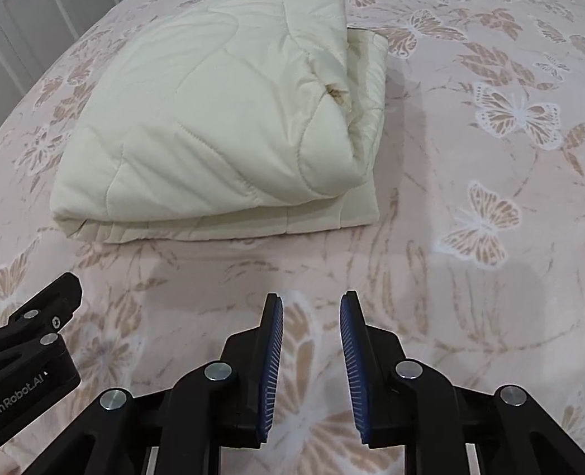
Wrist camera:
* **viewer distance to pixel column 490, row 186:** 0.251 meters.
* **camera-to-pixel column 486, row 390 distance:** 0.175 meters.
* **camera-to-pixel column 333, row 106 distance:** 0.168 meters.
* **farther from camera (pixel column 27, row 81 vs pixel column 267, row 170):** Pixel column 27, row 81.
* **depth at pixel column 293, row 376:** 0.203 meters.
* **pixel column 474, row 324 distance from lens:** 0.199 meters.
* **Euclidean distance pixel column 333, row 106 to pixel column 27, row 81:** 1.446 meters.
